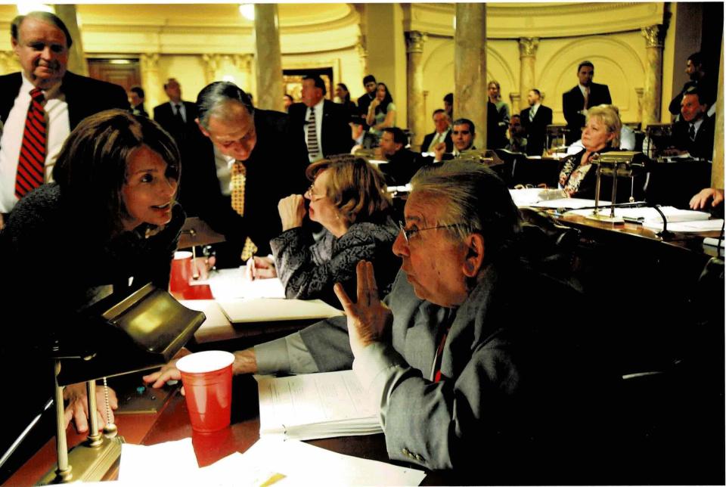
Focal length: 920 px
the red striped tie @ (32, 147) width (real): 0.07 metres.
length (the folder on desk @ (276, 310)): 0.30 metres.
